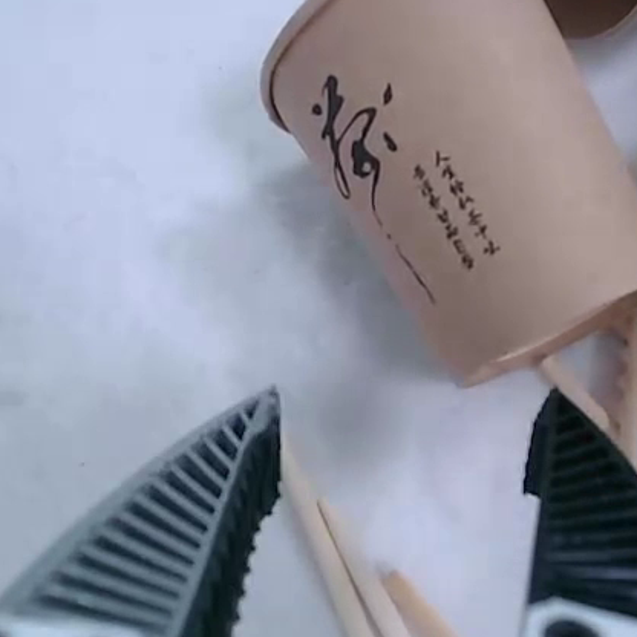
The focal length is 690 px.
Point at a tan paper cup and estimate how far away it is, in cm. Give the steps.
Location: (424, 81)
Edge pixels: (346, 207), (583, 88)
Size in pixels = sqrt((583 - 346)**2 + (207 - 88)**2) = 265 px
Physical size ~ 5.2 cm
Depth = focal length * physical size / size in pixels = 690 * 5.2 / 265 = 13.5 cm
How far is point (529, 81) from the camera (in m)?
0.129
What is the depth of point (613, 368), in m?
0.159
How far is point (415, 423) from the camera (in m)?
0.160
